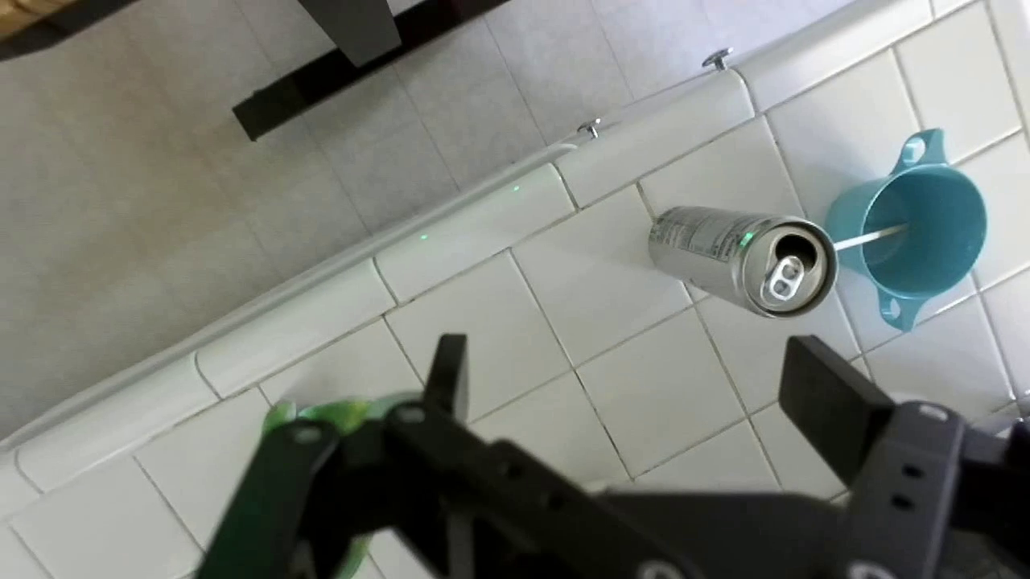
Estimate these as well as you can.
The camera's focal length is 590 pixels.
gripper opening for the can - 0.056 meters
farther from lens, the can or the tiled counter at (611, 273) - the tiled counter
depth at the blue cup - 0.443 meters
